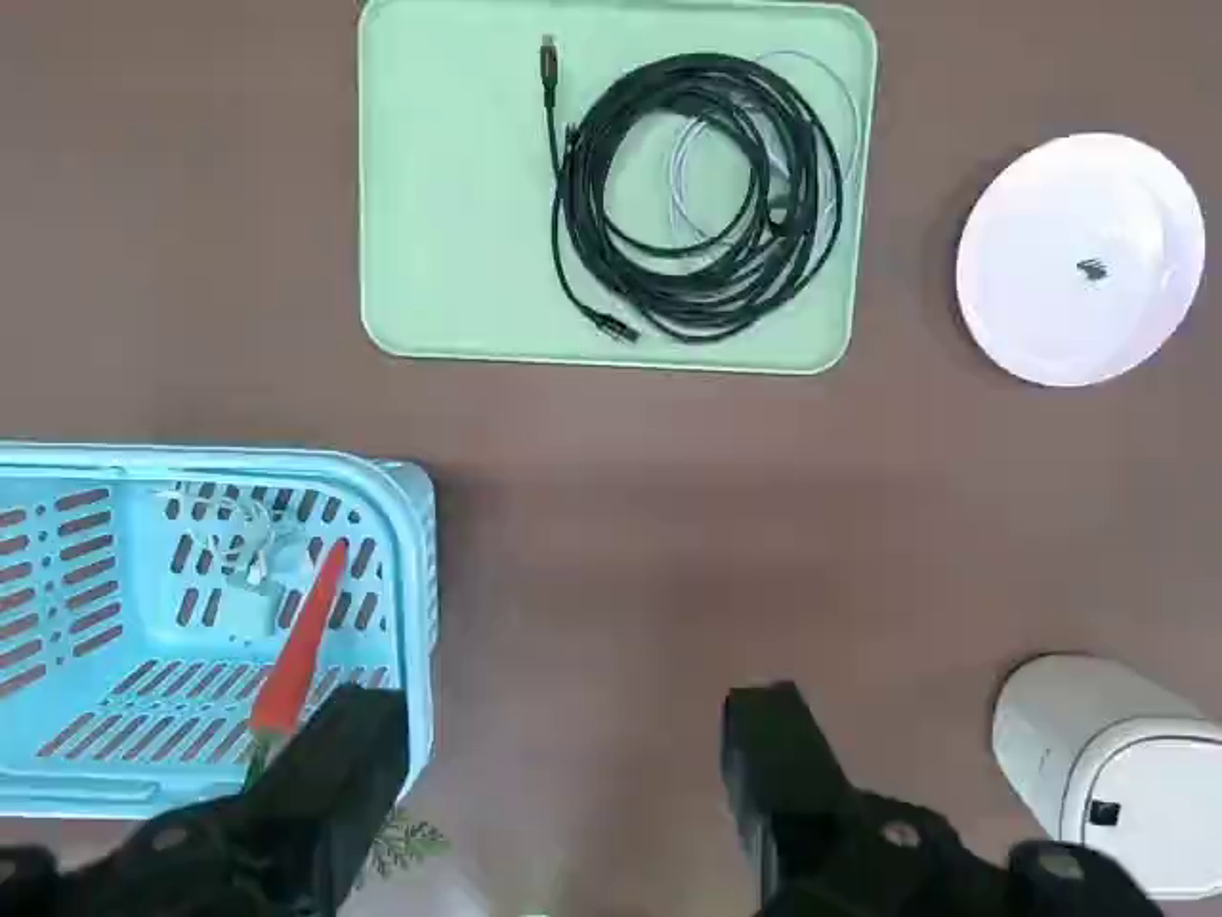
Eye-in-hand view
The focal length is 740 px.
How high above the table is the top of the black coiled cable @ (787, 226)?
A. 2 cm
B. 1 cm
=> A.
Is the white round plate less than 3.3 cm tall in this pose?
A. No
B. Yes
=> B.
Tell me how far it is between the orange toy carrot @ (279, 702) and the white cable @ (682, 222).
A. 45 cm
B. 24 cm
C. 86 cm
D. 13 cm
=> A.
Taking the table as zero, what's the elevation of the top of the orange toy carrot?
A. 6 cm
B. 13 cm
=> B.
